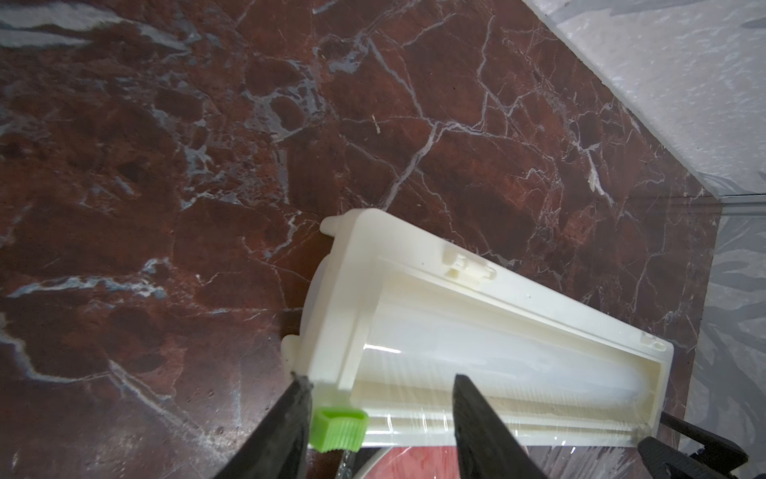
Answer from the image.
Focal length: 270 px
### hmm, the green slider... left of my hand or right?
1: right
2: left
2

